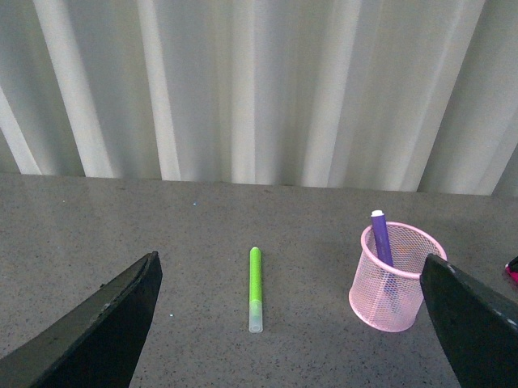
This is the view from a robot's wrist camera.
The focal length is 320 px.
Input: How far is the purple pen @ x=378, y=221 in front of your fingers, counting only the direction they point in centimeters? Number only.
Output: 23.3
Input: The purple pen @ x=378, y=221, left of the hand or right of it?
Output: right
